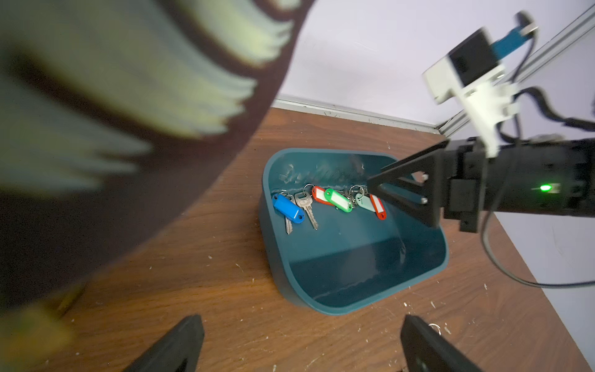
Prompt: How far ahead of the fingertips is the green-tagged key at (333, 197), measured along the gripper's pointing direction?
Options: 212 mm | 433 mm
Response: 212 mm

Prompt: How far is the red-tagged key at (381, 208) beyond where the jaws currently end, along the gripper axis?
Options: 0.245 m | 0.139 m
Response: 0.245 m

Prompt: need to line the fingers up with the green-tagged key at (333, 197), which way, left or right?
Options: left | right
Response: right

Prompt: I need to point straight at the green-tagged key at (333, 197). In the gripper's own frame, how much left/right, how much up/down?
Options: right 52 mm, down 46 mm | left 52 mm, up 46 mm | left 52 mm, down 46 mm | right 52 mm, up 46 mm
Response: right 52 mm, down 46 mm

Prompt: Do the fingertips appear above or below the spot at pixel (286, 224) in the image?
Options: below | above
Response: below

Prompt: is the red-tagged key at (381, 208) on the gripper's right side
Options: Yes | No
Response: Yes

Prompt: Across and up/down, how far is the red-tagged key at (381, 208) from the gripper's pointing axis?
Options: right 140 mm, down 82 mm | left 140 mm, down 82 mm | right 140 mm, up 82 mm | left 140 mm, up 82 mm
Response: right 140 mm, down 82 mm

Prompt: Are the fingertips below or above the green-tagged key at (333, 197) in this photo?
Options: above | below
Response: below

